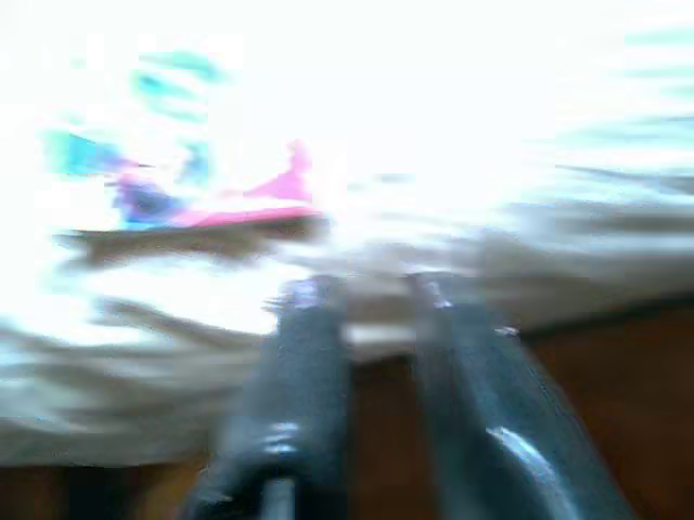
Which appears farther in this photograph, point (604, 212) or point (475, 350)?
point (604, 212)

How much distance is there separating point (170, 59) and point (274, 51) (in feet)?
0.198

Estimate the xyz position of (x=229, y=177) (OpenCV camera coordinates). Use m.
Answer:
(-0.067, -0.045, 0.246)

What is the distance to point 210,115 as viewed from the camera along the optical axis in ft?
0.809

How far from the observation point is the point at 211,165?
0.800 feet

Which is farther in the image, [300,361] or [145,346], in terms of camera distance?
[145,346]

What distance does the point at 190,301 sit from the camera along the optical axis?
9.82 inches

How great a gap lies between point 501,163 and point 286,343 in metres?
0.236

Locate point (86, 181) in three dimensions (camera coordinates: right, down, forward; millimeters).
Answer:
(-143, -41, 236)

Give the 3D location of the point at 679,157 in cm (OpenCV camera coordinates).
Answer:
(21.2, -6.3, 27.5)

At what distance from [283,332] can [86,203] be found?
21.9 centimetres

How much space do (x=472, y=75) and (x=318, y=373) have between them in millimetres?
259

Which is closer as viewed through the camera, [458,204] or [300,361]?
[300,361]

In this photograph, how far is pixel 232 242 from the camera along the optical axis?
0.248 metres

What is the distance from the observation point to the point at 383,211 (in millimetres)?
258

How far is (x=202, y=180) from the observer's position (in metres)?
0.243

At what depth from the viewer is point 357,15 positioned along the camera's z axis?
0.271 meters

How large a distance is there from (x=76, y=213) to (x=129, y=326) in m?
0.069

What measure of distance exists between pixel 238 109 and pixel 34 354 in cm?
18.4

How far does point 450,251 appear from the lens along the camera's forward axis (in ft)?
0.883

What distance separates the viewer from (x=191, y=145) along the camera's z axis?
0.243 meters
